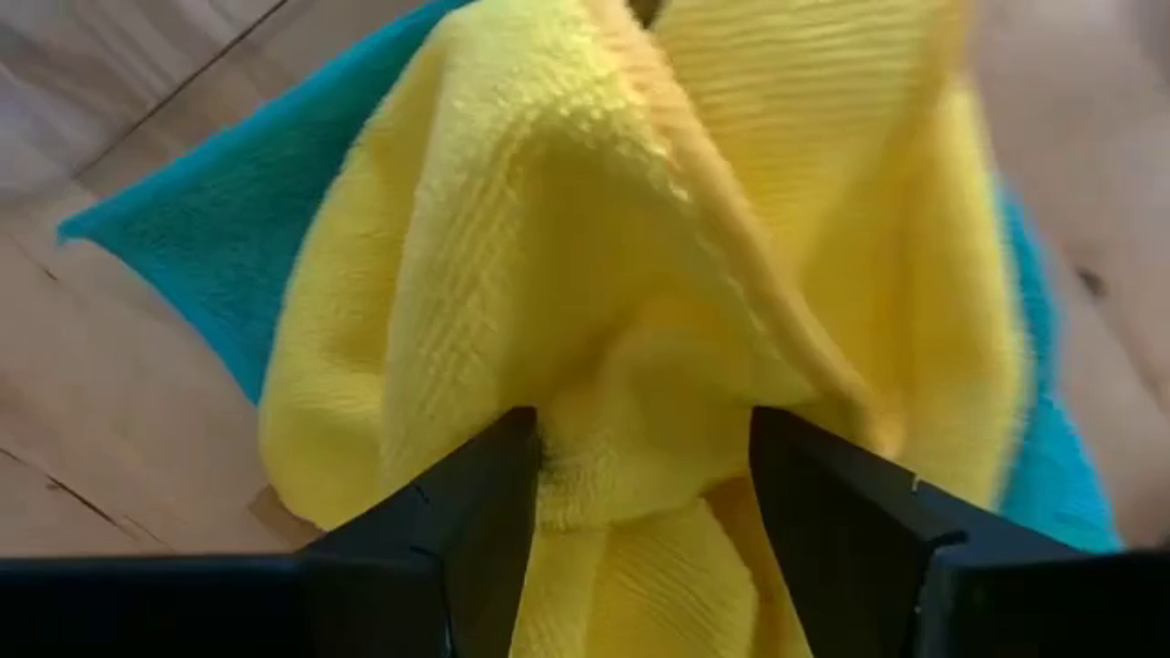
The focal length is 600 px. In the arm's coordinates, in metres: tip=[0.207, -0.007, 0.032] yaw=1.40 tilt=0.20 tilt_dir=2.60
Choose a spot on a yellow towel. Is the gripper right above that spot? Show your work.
Yellow towel: pixel (622, 313)
Spot straight below the gripper: (652, 435)
Offset right in the image ≈ -0.006 m
Offset up in the image ≈ 0.022 m
Image right, in the arm's axes = (cos(yaw), sin(yaw)) = (cos(1.40), sin(1.40)) = (0.170, 0.985)
Image up, in the arm's axes = (-sin(yaw), cos(yaw)) = (-0.985, 0.170)
Move = offset right × image right + offset up × image up = -0.006 × (0.170, 0.985) + 0.022 × (-0.985, 0.170) = (-0.023, -0.002) m
Target = tip + move = (0.207, -0.007) + (-0.023, -0.002) = (0.184, -0.009) m
Distance to move = √((-0.023)² + (-0.002)²) = 0.023 m
Lined up (within 0.02 m)? 0.023 ≥ 0.02, so no
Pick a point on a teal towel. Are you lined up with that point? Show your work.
Teal towel: pixel (202, 238)
Spot straight below the gripper: (652, 435)
Offset right in the image ≈ -0.096 m
Offset up in the image ≈ 0.034 m
Image right, in the arm's axes = (cos(yaw), sin(yaw)) = (cos(1.40), sin(1.40)) = (0.170, 0.985)
Image up, in the arm's axes = (-sin(yaw), cos(yaw)) = (-0.985, 0.170)
Move = offset right × image right + offset up × image up = -0.096 × (0.170, 0.985) + 0.034 × (-0.985, 0.170) = (-0.050, -0.089) m
Target = tip + move = (0.207, -0.007) + (-0.050, -0.089) = (0.157, -0.096) m
Distance to move = √((-0.050)² + (-0.089)²) = 0.102 m
Lined up (within 0.02 m)? 0.102 ≥ 0.02, so no
